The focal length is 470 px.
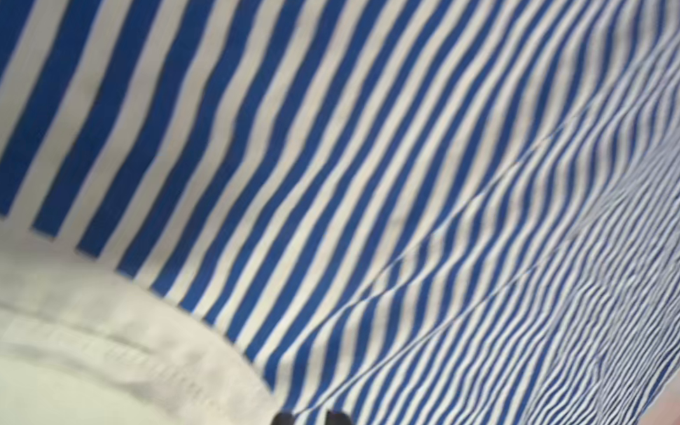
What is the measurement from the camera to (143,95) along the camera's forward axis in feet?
0.32

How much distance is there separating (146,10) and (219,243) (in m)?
0.06

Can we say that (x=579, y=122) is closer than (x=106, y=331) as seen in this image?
No

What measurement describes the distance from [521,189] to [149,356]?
14.3 centimetres

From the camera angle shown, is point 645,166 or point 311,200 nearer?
point 311,200

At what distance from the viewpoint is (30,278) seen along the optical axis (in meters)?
0.10

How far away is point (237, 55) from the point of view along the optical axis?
10.5 centimetres

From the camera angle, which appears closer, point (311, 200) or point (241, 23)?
point (241, 23)

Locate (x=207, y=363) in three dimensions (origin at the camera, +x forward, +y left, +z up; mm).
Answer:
(138, 39, -40)

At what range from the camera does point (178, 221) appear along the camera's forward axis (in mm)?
115

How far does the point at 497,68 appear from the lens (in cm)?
15.4

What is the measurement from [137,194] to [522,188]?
14.3cm

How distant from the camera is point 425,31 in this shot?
13.1 centimetres

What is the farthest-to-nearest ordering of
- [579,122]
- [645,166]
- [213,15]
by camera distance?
[645,166] → [579,122] → [213,15]

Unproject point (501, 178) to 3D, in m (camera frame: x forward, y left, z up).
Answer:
(0.178, -0.059, 0.013)

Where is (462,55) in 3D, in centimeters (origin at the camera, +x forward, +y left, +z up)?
(14.3, -3.7, 4.5)

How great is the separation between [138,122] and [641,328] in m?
0.34

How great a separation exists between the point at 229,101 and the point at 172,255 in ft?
0.13

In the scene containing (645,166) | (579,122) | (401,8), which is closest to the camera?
(401,8)

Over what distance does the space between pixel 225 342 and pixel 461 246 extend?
92 mm

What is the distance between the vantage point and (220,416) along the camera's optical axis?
0.15 m

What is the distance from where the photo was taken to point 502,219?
0.19 m

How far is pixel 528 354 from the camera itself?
9.84 inches
